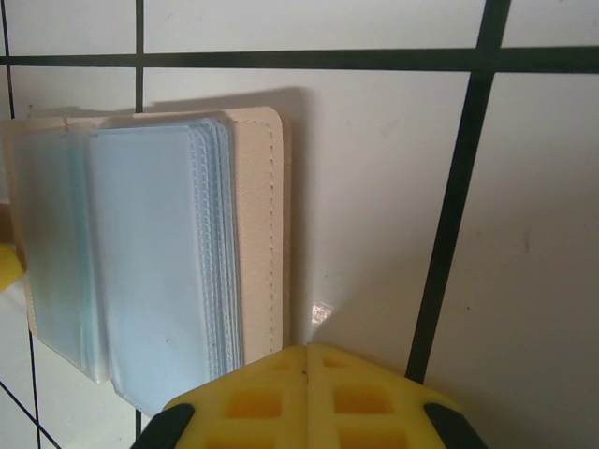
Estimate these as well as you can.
<question>What distance separates the point at <378, 354> from the camera? Reply in plain English.</question>
<answer>The point at <378, 354> sits about 8.3 cm away.</answer>
<question>Need to know the nearer one: the point at <264, 188> or the point at <103, 135>. Reply in plain English.</question>
<answer>The point at <264, 188> is closer to the camera.</answer>
<question>The point at <414, 336> vs the point at <44, 317>: is the first one farther from the camera?</question>
<answer>no</answer>
<question>how far is it the point at <103, 135> to the point at <414, 336>
Reply in plain English.</question>
<answer>About 10.5 cm apart.</answer>
<question>What's the depth to the point at <403, 262>? Reply in plain English.</question>
<answer>7.7 cm or so.</answer>
<question>distance the point at <44, 317> and the point at <403, 262>
Reply in plain English.</question>
<answer>Looks like 16.9 cm.</answer>
<question>Is the point at <515, 426> more distant from the camera than 4.6 cm?</question>
<answer>yes</answer>
